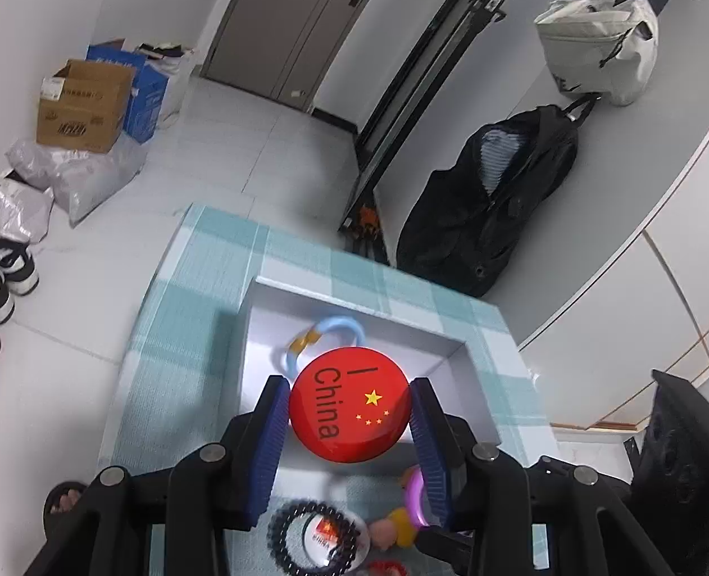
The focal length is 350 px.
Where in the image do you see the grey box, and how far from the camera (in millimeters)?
[451,355], 289 millimeters

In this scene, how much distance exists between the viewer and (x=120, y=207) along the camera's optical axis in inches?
32.80

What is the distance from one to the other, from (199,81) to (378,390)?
8.310 ft

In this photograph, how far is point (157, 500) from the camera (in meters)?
0.062

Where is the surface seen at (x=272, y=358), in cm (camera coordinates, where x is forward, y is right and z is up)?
(25.1, -6.2, -5.3)

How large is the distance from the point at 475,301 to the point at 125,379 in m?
0.447

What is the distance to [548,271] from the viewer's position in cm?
56.4

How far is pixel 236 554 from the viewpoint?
0.139 meters

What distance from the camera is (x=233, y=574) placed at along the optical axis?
0.424 feet

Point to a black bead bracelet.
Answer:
(313,541)

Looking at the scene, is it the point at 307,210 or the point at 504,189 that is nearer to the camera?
the point at 504,189

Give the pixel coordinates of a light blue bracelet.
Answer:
[330, 332]

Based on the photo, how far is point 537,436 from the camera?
336 millimetres

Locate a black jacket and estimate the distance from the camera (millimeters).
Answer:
(488, 200), 580 millimeters

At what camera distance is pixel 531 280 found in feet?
1.964

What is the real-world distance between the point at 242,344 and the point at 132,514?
119 millimetres

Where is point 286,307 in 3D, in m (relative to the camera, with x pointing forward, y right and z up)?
(0.232, -0.046, -0.013)

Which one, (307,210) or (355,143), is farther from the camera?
(355,143)

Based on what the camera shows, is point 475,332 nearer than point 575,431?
Yes

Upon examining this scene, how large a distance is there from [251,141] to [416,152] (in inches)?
31.89

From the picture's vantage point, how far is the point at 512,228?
58.5 cm
